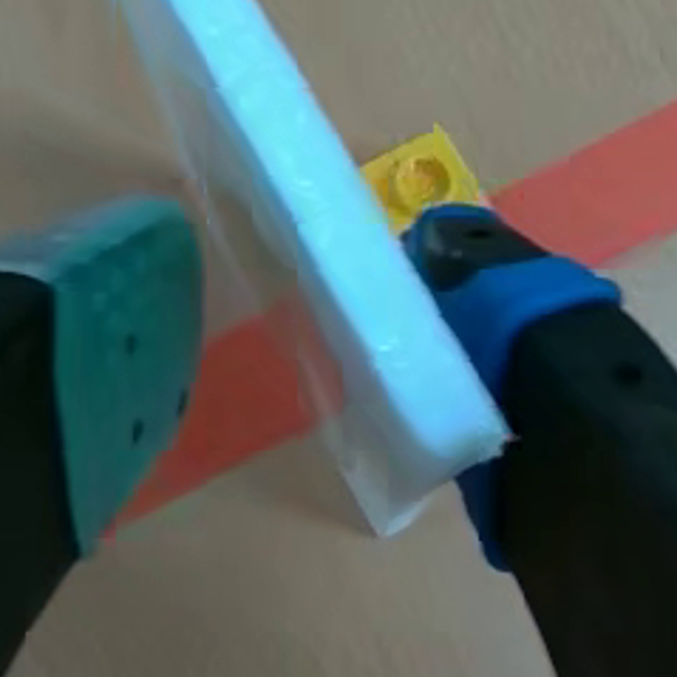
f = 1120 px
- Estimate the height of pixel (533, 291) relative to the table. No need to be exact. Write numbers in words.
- Three inches
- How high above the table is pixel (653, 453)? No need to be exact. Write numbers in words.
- Four inches
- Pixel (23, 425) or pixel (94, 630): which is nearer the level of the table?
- Pixel (94, 630)
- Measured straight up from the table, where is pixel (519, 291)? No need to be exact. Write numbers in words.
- Three inches
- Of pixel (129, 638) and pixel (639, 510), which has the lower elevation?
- Pixel (129, 638)
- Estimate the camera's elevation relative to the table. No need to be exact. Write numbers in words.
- Seven inches
